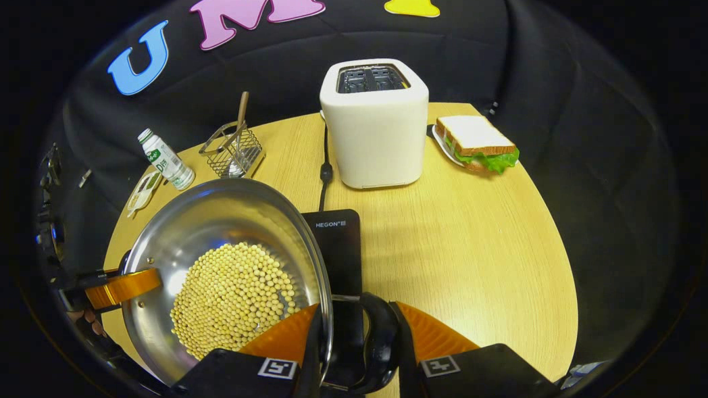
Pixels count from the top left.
Operator: Next, the distance between the sandwich at (x=476, y=142) and the toaster at (x=375, y=124).
Robot: 18cm
Operator: Which is the more faraway one, the toaster at (x=375, y=124) or the sandwich at (x=476, y=142)?
Robot: That's the sandwich.
Operator: Depth reading at the cooktop at (x=340, y=246)?
Robot: Looks like 22cm.
